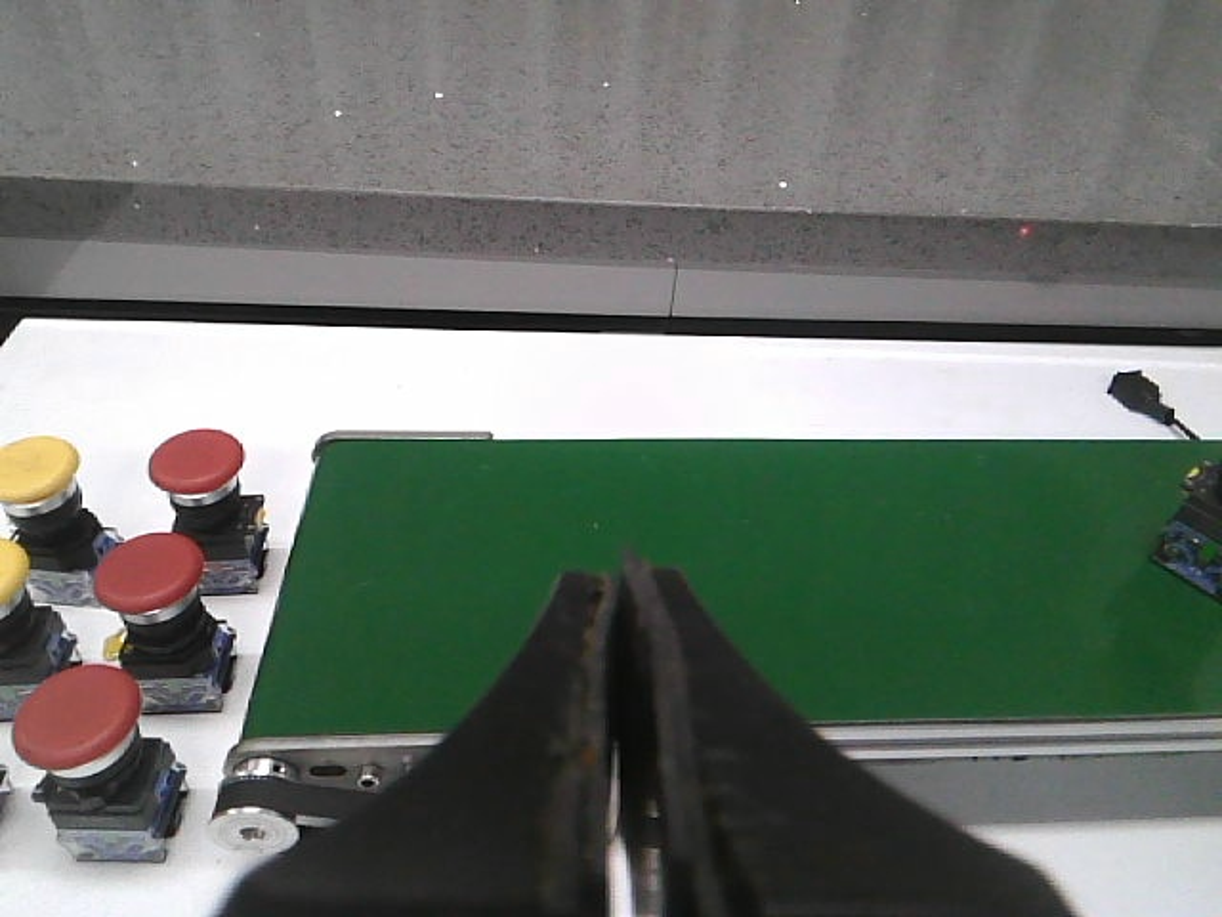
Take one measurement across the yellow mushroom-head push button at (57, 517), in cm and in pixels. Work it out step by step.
Actual size: about 8.0 cm
Edges: (30, 438), (88, 604)
Size in the image = sqrt((88 - 30)^2 + (604 - 438)^2) = 176 px
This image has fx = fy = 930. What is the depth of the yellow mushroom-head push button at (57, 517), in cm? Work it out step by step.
Depth = focal length * actual size / size in the image = 930 * 8.0 / 176 = 42.3 cm
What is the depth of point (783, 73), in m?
0.738
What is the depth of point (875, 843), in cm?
6.2
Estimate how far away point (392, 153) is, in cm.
59.0
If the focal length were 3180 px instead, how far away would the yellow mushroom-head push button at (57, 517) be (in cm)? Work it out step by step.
Depth = focal length * actual size / size in the image = 3180 * 8.0 / 176 = 144.5 cm
